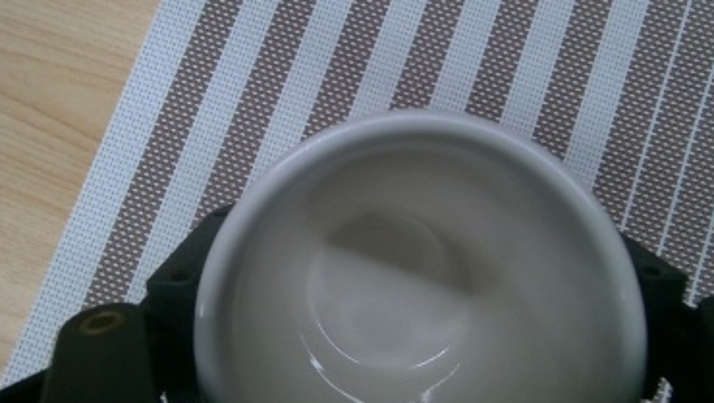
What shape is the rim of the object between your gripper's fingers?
Its rim is round.
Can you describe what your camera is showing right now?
I see an empty, glossy white cup from above, with the black parts of my gripper on either side of it. Beneath it is a woven placemat with brown and white stripes. Some light wooden surface shows at the left.
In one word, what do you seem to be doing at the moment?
Grasping
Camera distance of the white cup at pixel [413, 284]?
Estimated at 3.9 inches.
